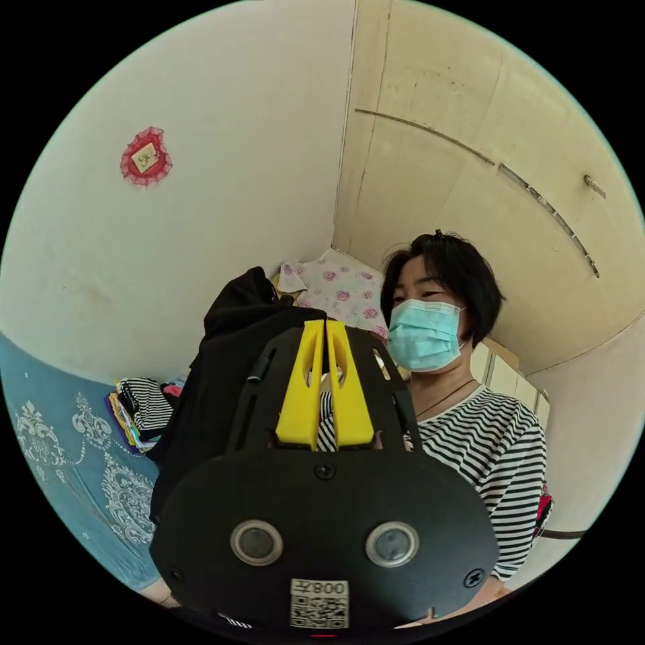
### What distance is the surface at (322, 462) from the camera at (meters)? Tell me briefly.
Close to 0.049 meters.

